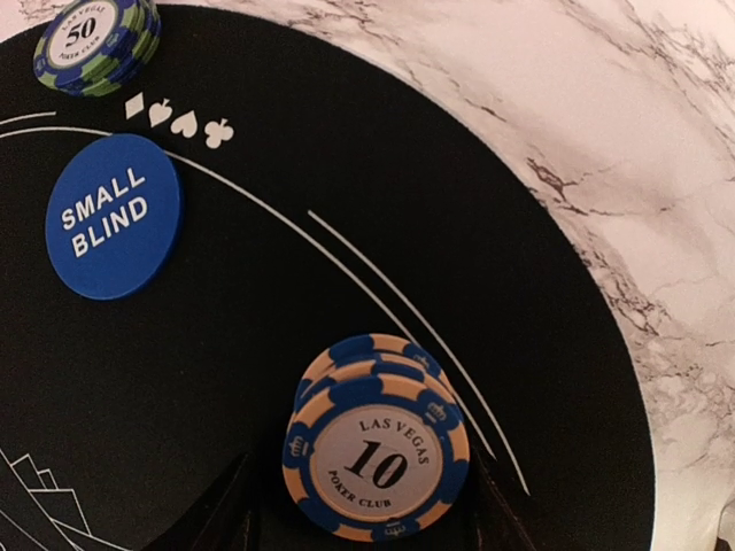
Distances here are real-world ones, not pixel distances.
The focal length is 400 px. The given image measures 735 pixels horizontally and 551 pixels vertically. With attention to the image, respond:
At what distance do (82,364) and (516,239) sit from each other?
0.129 meters

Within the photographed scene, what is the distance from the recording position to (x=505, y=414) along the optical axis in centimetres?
9.8

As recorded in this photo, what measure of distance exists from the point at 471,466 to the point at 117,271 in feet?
0.350

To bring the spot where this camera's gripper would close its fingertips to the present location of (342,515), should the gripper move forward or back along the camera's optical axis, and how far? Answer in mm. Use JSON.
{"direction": "back", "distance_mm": 19}

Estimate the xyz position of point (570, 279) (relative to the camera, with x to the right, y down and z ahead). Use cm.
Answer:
(6.0, 0.2, 10.1)

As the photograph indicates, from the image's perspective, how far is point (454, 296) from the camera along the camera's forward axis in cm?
10.0

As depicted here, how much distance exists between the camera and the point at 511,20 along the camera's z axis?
0.363 ft

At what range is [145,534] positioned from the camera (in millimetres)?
92

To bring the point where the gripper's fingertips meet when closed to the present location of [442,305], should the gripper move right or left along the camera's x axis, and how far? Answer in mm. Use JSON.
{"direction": "right", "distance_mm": 20}

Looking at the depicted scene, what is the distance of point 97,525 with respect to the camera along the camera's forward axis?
3.59 inches

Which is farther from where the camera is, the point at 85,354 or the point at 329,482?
the point at 85,354

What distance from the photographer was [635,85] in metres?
0.110

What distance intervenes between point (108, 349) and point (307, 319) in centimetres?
5.9

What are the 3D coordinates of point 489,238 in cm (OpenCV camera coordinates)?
(3.5, -0.9, 10.2)

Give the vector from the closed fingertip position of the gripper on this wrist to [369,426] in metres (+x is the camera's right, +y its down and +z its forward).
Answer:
(0.001, -0.021, -0.017)

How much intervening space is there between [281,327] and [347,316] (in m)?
0.017

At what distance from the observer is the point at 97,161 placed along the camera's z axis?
97 millimetres

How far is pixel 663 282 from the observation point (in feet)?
0.343

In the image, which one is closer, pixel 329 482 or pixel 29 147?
pixel 329 482

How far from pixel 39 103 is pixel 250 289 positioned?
10.9cm

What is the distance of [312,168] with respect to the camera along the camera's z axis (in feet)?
0.334

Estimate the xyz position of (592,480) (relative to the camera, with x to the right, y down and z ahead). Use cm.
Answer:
(7.2, 6.4, 9.6)

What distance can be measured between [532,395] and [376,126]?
85mm

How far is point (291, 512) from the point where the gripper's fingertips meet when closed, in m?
0.024

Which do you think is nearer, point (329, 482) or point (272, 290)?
point (329, 482)
